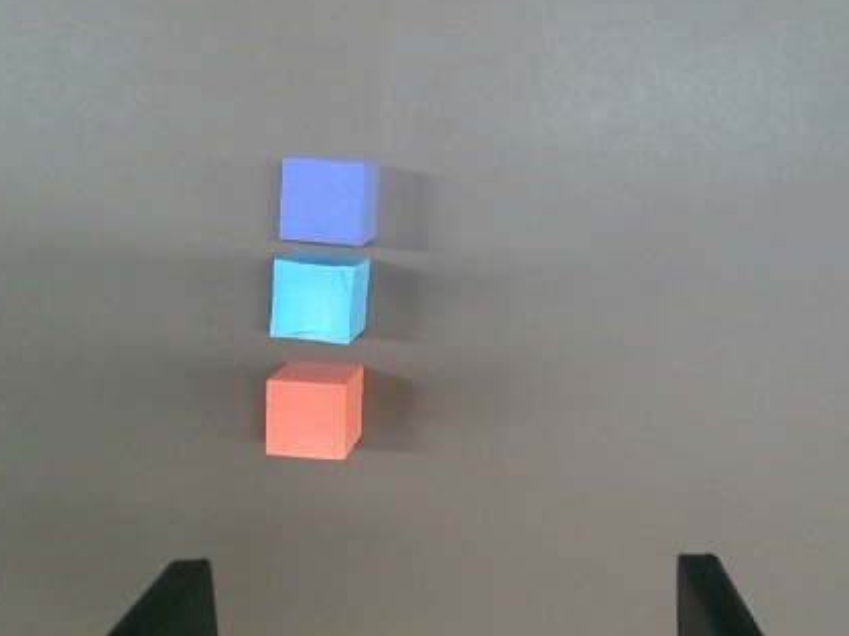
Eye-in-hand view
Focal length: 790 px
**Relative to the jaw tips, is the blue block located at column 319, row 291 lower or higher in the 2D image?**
higher

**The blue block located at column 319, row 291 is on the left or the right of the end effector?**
left

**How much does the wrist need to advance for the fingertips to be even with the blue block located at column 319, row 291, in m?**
0.422

